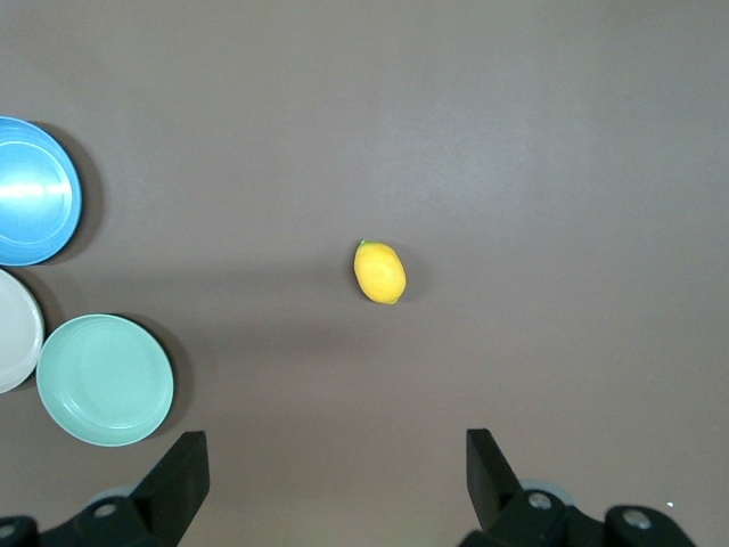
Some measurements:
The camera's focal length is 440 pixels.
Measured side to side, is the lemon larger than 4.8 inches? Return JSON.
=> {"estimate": false}
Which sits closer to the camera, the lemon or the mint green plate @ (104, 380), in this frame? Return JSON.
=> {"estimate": "lemon"}
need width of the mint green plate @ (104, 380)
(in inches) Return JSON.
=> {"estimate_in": 7.9}
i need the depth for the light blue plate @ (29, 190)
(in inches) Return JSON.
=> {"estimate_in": 23.7}
